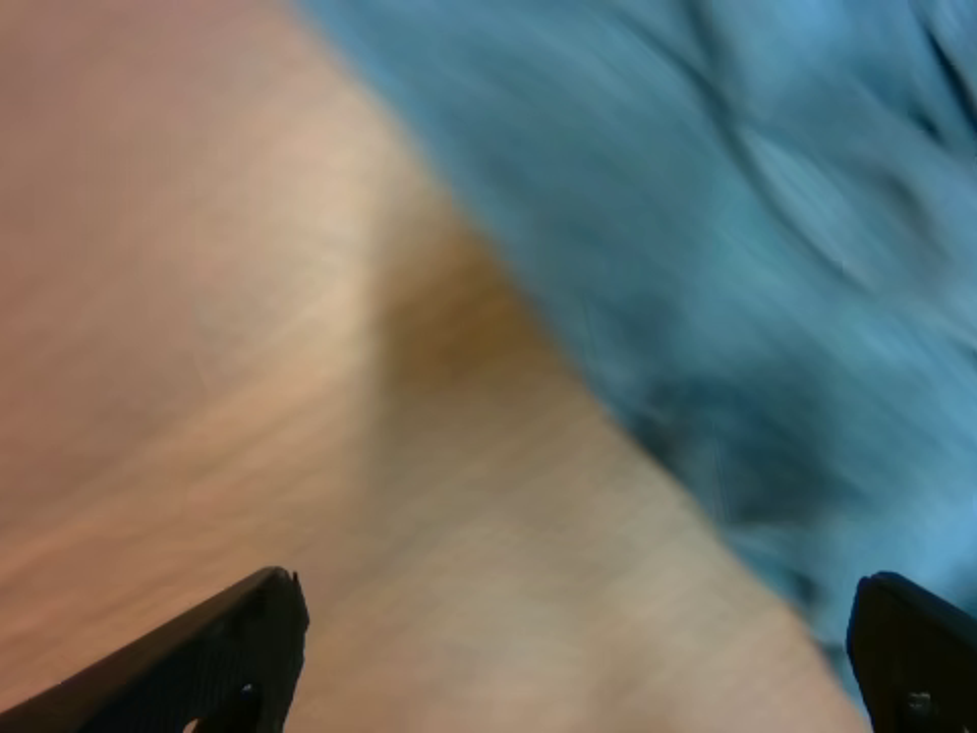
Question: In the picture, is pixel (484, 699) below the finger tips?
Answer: Yes

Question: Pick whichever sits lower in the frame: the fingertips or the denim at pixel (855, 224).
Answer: The fingertips

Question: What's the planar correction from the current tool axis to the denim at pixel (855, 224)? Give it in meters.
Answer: 0.091m to the right; 0.023m up

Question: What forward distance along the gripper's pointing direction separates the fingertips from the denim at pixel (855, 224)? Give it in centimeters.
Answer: About 14.5cm

